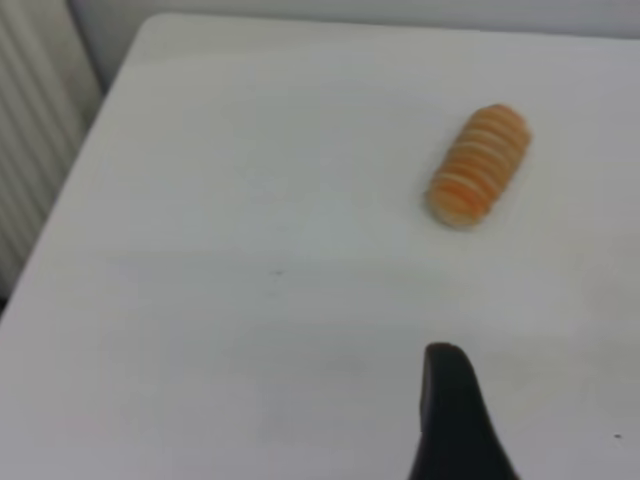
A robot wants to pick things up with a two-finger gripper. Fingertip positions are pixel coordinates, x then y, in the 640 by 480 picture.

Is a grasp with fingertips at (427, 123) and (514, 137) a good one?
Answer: No

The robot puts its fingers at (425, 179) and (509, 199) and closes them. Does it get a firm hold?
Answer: Yes

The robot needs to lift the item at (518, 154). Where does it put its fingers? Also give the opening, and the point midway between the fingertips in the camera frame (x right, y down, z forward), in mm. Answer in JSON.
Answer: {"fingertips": [[436, 154], [520, 188]], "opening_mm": 87, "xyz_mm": [146, -74, 596]}

